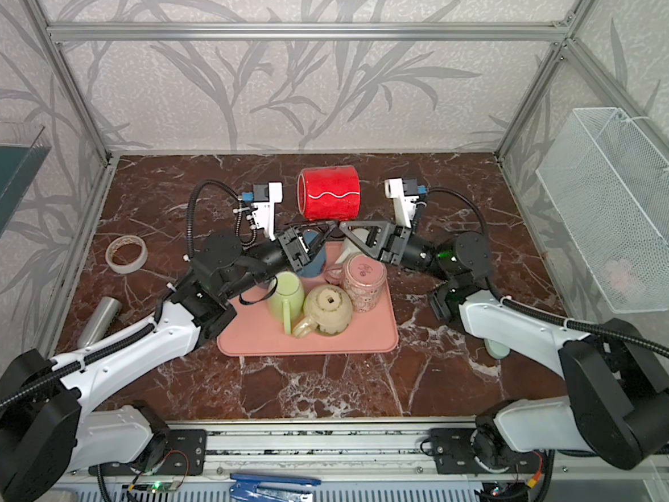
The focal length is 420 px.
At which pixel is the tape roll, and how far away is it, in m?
(135, 266), 0.986 m
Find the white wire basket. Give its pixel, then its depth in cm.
(641, 231), 65.1 cm
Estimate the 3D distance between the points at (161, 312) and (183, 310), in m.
0.032
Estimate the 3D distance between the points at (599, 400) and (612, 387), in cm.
2.2
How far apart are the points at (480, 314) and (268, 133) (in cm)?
78.9
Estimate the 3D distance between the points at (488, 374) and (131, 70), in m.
1.075
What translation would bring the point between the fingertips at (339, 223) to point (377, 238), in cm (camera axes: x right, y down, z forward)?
6.0, 2.3, -1.7
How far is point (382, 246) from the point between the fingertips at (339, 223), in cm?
7.8
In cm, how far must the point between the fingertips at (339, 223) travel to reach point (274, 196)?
12.5
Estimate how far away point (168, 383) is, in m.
0.834
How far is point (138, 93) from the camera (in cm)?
112.4
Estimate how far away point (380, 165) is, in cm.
122.2
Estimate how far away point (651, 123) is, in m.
0.780
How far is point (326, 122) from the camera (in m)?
1.210
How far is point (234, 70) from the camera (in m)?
1.077
